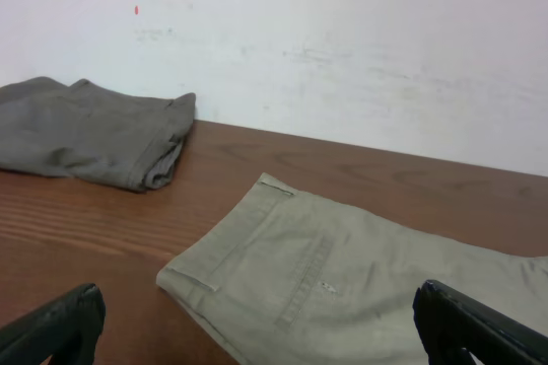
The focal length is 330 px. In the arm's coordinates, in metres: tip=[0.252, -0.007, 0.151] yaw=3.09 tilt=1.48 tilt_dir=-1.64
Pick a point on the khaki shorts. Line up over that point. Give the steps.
Khaki shorts: pixel (296, 280)
Spot straight below the gripper: below the image
Error right in the image ≈ 0.068 m
Error up in the image ≈ 0.159 m
Image right, in the arm's axes = (cos(yaw), sin(yaw)) = (cos(3.09), sin(3.09)) = (-0.999, 0.052)
Image up, in the arm's axes = (-sin(yaw), cos(yaw)) = (-0.052, -0.999)
Move = error right × image right + error up × image up = 0.068 × (-0.999, 0.052) + 0.159 × (-0.052, -0.999) = (-0.076, -0.155) m
Target = tip + move = (0.252, -0.007) + (-0.076, -0.155) = (0.176, -0.162) m
Distance to move = √((-0.076)² + (-0.155)²) = 0.173 m
Lined up to begin with (within 0.02 m)? 0.173 ≥ 0.02, so no
